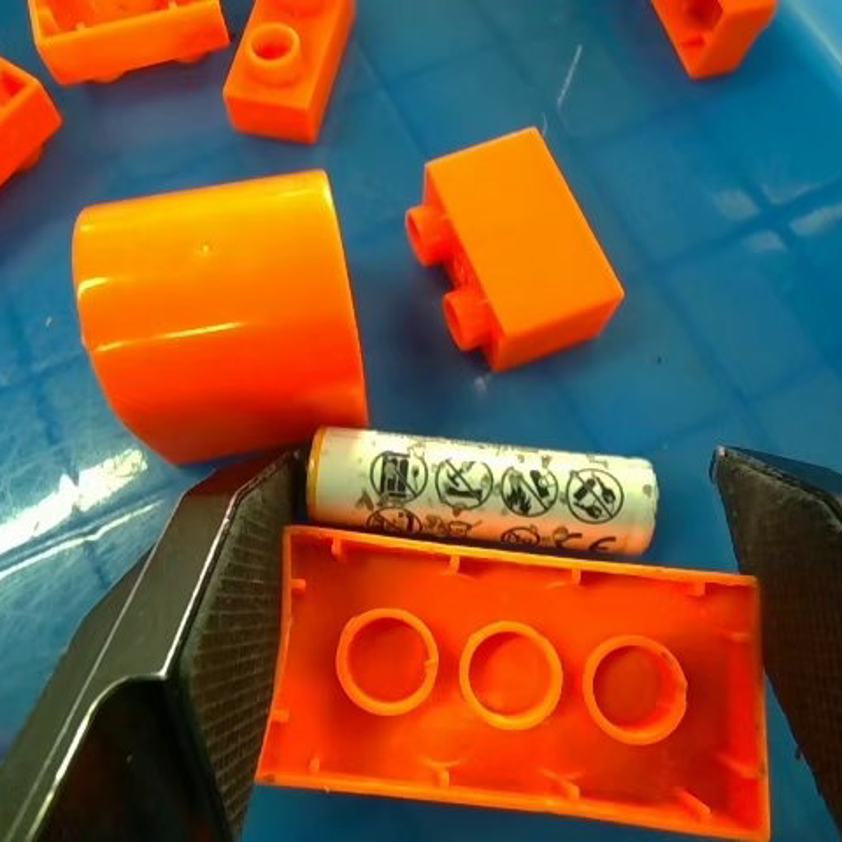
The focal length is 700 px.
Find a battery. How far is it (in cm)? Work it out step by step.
Location: (393, 483)
Opposite edges: (307, 474), (654, 510)
Size in pixels = sqrt((654 - 307)^2 + (510 - 474)^2) = 349 px
True size: about 4.9 cm
Distance from the camera = focal length * true size / size in pixels = 700 * 4.9 / 349 = 9.8 cm
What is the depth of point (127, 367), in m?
0.087
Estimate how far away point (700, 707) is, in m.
0.088
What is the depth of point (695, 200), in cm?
12.6
